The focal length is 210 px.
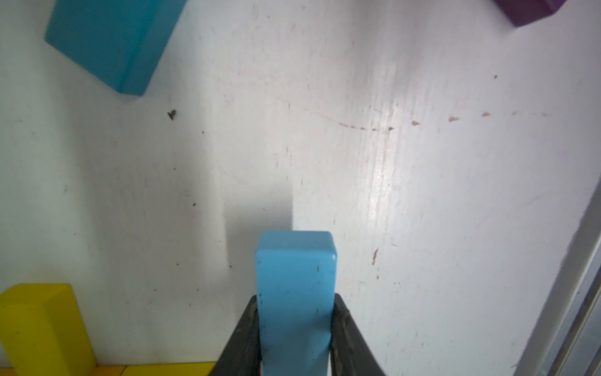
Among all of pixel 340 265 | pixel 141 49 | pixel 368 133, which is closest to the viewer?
pixel 141 49

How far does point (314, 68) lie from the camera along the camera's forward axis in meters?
0.094

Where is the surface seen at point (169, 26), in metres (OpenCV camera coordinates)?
(-0.052, -0.060, 0.085)

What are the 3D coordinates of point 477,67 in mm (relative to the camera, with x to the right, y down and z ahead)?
(83, -51, 96)

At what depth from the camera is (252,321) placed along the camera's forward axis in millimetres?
76

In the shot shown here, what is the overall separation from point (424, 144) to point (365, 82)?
4.2cm

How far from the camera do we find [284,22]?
0.089 meters

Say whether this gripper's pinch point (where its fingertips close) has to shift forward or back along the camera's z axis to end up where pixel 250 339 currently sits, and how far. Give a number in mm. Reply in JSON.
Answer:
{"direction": "back", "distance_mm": 24}

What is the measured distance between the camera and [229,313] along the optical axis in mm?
130

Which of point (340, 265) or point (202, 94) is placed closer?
point (202, 94)

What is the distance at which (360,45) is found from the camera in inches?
3.64

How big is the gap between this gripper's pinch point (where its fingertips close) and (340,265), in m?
0.038

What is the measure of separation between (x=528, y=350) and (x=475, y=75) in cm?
18.4

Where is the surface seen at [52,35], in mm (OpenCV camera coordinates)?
(-90, -52, 77)

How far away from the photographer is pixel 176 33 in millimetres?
89

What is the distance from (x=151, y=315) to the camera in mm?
128

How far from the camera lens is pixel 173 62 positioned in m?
0.092

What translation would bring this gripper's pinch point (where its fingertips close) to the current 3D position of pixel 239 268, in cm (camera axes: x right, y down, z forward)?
(-3.3, -0.6, 2.6)

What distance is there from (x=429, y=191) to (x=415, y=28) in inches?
2.86

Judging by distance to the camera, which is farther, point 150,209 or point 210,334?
point 210,334

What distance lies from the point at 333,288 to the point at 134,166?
0.106 metres

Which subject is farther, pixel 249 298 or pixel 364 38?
pixel 249 298

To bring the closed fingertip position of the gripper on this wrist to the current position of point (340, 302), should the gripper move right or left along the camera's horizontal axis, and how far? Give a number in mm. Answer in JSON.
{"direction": "right", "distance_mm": 17}

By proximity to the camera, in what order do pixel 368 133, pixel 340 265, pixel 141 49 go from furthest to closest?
pixel 340 265 > pixel 368 133 > pixel 141 49

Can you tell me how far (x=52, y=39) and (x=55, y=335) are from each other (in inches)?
5.34

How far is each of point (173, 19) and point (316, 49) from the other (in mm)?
59

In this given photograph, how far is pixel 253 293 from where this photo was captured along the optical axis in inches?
4.99
